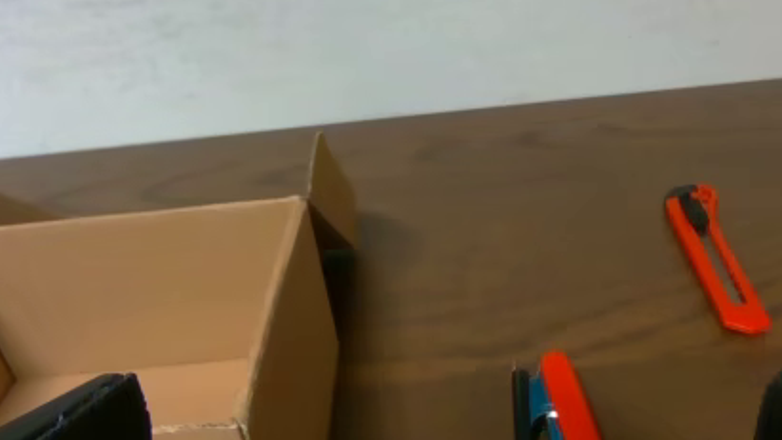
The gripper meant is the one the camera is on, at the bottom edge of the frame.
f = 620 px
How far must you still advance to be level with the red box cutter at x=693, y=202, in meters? 0.308 m along the approach axis.
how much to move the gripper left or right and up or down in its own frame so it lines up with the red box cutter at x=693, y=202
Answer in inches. It's 6.7 in right and 4.3 in down.
